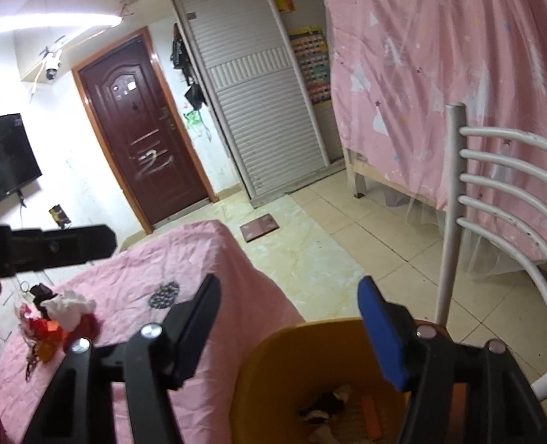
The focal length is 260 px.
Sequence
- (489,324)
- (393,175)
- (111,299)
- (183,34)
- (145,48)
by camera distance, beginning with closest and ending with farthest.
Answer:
(111,299) → (489,324) → (393,175) → (183,34) → (145,48)

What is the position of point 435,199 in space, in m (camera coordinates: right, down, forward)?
(0.720, -0.097, 0.999)

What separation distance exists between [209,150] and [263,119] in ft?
2.634

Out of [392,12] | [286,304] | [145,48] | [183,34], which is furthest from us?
[145,48]

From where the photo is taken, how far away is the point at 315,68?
6.316 feet

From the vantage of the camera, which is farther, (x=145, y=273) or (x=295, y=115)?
(x=295, y=115)

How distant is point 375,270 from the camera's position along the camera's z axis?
1.189 m

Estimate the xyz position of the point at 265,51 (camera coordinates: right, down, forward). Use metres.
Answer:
(-0.085, -1.343, 1.736)

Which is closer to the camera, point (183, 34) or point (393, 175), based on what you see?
point (393, 175)

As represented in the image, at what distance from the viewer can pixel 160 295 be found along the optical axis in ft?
0.970

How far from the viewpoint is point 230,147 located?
6.470 ft

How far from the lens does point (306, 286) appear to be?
1.271 m

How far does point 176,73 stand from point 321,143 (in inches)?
61.10

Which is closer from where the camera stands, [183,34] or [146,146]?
[183,34]

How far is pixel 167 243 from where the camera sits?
0.397 metres

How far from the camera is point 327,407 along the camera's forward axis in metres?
0.345

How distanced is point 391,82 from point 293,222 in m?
1.135

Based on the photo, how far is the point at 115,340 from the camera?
243mm

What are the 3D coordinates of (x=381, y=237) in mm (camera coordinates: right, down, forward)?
(600, 86, 1365)

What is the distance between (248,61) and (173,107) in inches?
36.68

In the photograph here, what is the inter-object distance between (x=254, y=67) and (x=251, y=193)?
1048 millimetres

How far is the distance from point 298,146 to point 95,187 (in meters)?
2.120

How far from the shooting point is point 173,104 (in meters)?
2.225
